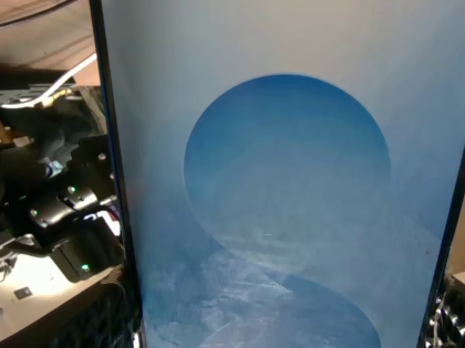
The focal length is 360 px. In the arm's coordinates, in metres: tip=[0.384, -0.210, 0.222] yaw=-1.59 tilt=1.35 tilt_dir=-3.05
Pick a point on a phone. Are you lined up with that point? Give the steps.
Phone: at (297, 73)
Spot straight below the gripper: (282, 289)
Offset right in the image ≈ 0.027 m
Offset up in the image ≈ 0.014 m
Image right, in the arm's axes = (cos(yaw), sin(yaw)) = (cos(-1.59), sin(-1.59)) = (-0.019, -1.000)
Image up, in the arm's axes = (-sin(yaw), cos(yaw)) = (1.000, -0.019)
Move = offset right · image right + offset up · image up = 0.027 · (-0.019, -1.000) + 0.014 · (1.000, -0.019) = (0.013, -0.027) m
Goal = tip + move = (0.384, -0.210) + (0.013, -0.027) = (0.397, -0.237) m
Distance to move = √(0.013² + (-0.027)²) = 0.030 m
Lined up (within 0.02 m)? 0.030 ≥ 0.02, so no
